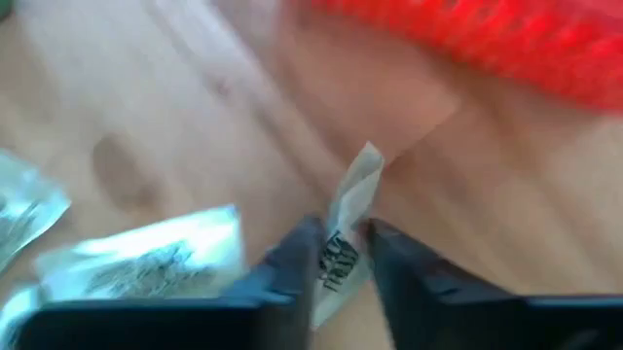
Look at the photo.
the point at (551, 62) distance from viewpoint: 0.087 metres
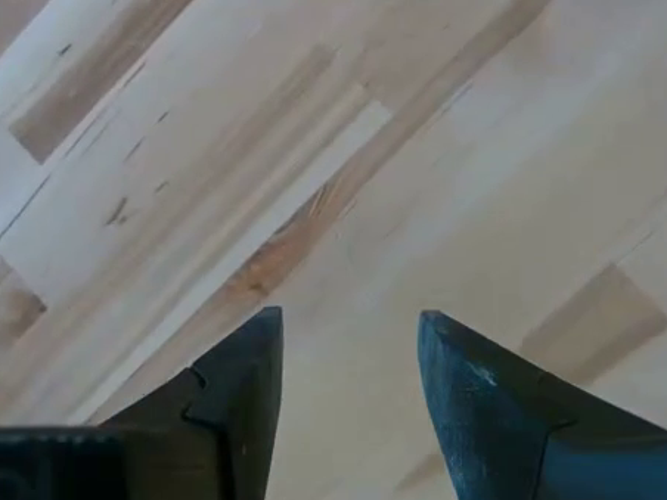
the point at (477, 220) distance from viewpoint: 0.181 metres
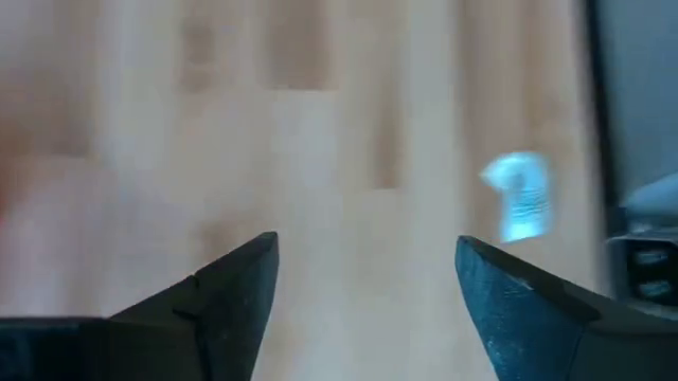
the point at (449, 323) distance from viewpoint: 0.210 metres
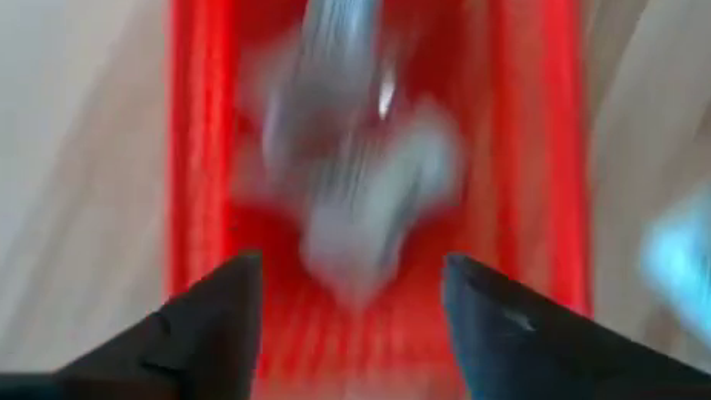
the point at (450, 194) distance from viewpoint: 0.191 metres
